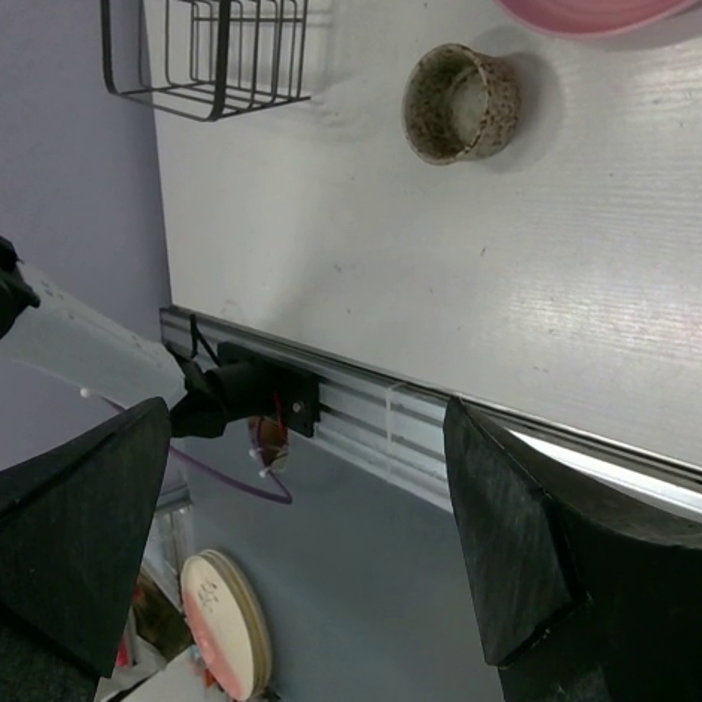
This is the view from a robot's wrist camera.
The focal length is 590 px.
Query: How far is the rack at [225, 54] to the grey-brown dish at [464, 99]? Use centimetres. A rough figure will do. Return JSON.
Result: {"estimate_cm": 18}
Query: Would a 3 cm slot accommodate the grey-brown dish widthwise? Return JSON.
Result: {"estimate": false}
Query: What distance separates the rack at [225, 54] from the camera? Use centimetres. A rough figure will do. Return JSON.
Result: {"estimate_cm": 43}
